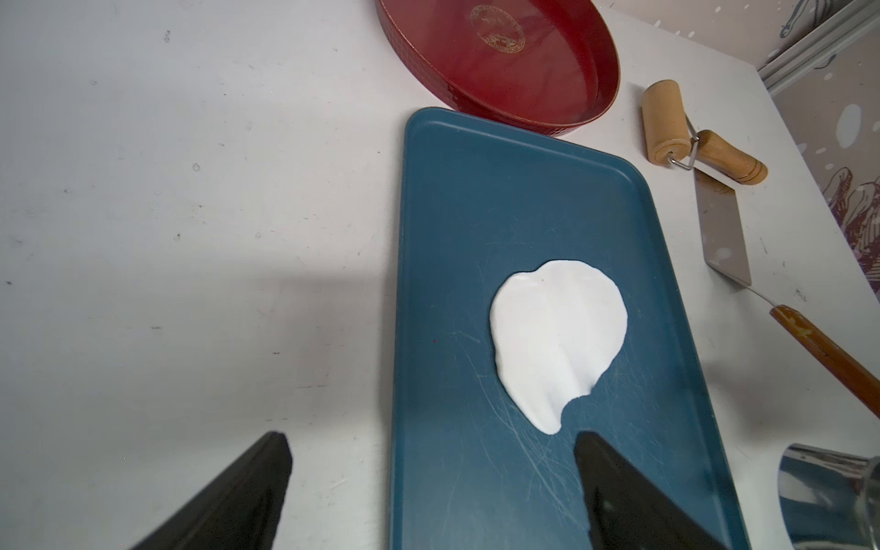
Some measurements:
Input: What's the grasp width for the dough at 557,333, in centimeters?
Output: I'd estimate 10.1 cm.
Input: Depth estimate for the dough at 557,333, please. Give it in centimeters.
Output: About 23.8 cm.
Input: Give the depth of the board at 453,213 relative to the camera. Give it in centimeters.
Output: It's roughly 25.0 cm from the lens.
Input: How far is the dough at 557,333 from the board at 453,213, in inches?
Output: Around 4.7 in, point to point.
